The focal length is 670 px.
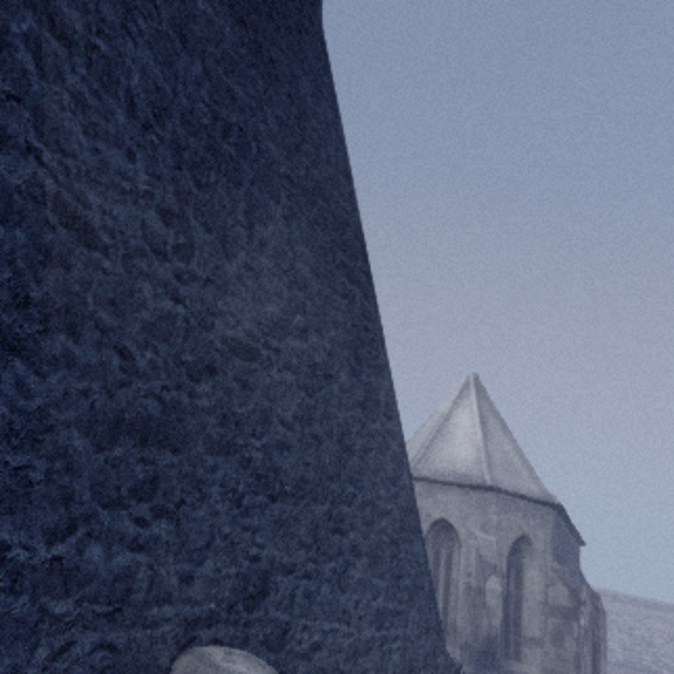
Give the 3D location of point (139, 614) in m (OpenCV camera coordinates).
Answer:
(-1.11, 1.46, 3.91)

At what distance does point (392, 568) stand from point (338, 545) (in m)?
1.31

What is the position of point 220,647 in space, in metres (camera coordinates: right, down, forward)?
(-0.75, 1.84, 4.51)

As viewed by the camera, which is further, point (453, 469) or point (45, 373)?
point (453, 469)

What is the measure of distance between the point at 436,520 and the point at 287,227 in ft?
67.8

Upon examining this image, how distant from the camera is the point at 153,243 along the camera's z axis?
3794mm

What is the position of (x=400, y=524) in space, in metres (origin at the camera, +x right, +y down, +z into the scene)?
(0.59, 1.80, 7.44)

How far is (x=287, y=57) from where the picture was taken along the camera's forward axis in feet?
17.0

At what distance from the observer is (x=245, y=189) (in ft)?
15.4

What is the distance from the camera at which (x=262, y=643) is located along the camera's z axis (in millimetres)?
5085

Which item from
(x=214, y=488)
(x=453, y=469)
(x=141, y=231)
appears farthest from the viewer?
(x=453, y=469)

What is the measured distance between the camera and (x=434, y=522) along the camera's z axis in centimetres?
2452

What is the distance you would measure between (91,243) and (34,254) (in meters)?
0.39

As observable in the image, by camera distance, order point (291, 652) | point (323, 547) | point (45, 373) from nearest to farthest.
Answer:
1. point (45, 373)
2. point (291, 652)
3. point (323, 547)

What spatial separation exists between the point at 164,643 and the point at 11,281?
237 centimetres

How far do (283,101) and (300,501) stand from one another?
3145 millimetres

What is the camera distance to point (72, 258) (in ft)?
10.4

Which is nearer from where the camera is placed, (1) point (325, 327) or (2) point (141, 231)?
(2) point (141, 231)

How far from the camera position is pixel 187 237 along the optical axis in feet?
13.4

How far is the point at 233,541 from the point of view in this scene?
471 centimetres

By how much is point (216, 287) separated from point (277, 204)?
3.38ft

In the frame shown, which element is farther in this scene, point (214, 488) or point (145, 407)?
point (214, 488)

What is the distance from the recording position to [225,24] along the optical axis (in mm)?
4303
